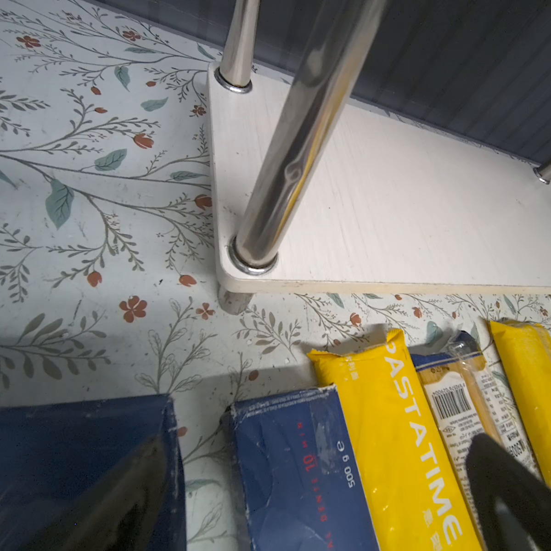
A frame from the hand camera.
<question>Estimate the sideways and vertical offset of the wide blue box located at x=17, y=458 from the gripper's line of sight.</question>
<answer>10.1 centimeters to the left and 1.2 centimeters down</answer>
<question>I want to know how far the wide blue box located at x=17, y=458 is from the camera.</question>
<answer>approx. 10.5 centimeters</answer>
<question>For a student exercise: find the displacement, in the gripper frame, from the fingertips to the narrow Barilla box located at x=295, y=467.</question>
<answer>1.0 centimeters to the left, 7.6 centimeters down and 4.6 centimeters forward</answer>
